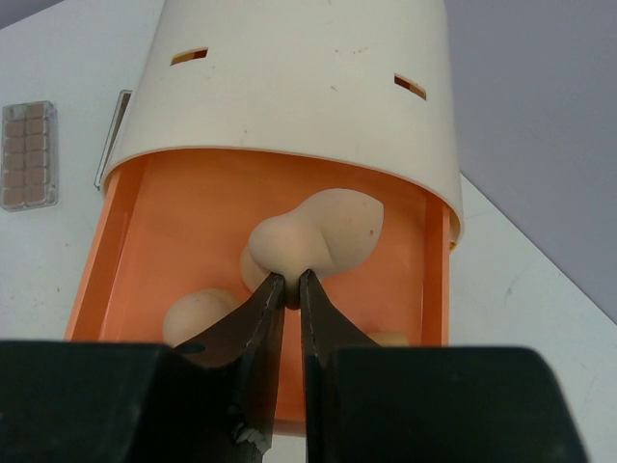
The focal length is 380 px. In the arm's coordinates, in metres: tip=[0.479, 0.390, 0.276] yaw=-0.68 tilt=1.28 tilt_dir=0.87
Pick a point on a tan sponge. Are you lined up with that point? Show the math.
Tan sponge: pixel (334, 230)
Where the gripper would land if lowered vertically: (292, 279)
Gap right in the image ≈ 0.014 m
Gap up in the image ≈ 0.016 m
Image right, in the arm's axes = (cos(yaw), sin(yaw)) = (cos(-0.68), sin(-0.68)) = (0.778, -0.629)
Image up, in the arm's axes = (-sin(yaw), cos(yaw)) = (0.629, 0.778)
Move = gap right × image right + gap up × image up = 0.014 × (0.778, -0.629) + 0.016 × (0.629, 0.778) = (0.021, 0.004) m
New position = tip + move = (0.479, 0.390) + (0.021, 0.004) = (0.500, 0.394) m
Length of the move = √(0.021² + 0.004²) = 0.021 m
Lined up (within 0.02 m)? 0.021 ≥ 0.02, so no
